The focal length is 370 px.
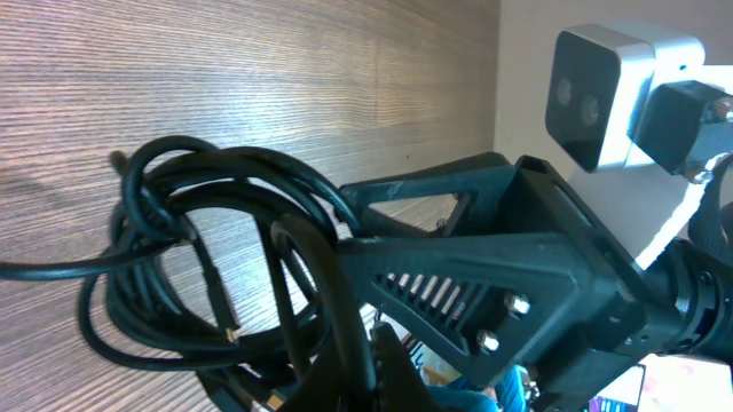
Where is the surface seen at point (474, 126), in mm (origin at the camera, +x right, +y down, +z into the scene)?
(209, -157, 722)

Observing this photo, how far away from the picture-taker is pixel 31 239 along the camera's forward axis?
19.7 cm

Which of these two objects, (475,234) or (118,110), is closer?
(475,234)

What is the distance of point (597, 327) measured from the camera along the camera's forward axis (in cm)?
12.3

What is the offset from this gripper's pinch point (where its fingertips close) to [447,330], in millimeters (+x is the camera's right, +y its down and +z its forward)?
(31, 12, 42)

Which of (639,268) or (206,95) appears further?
(206,95)

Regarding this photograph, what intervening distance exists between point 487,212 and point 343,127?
252 mm

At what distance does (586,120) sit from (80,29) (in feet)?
0.833

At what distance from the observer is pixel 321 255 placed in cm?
8.6

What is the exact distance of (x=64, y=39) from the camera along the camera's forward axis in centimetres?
19.7

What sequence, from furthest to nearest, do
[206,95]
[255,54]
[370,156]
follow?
[370,156] → [255,54] → [206,95]

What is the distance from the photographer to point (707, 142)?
9.9cm

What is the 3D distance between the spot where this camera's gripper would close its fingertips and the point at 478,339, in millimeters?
62

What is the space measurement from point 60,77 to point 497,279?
0.240 meters

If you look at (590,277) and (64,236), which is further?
(64,236)

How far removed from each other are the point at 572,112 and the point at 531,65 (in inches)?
28.31

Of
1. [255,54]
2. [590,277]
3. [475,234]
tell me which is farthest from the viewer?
[255,54]

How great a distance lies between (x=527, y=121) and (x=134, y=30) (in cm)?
74.2

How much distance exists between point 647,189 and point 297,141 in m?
0.279

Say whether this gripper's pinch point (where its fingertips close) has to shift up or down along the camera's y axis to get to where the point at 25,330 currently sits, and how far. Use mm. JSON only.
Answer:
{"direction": "down", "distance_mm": 33}

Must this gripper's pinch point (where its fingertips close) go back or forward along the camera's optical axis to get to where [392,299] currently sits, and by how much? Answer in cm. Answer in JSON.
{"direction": "forward", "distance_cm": 3.6}

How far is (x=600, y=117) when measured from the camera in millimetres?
116

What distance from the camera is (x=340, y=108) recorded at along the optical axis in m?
0.389

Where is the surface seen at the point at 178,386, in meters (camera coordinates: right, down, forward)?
(-0.143, 0.135, 0.278)

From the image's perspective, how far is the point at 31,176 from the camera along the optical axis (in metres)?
0.193

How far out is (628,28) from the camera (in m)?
0.119

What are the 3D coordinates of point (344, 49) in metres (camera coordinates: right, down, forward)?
(-0.024, -0.162, 0.382)
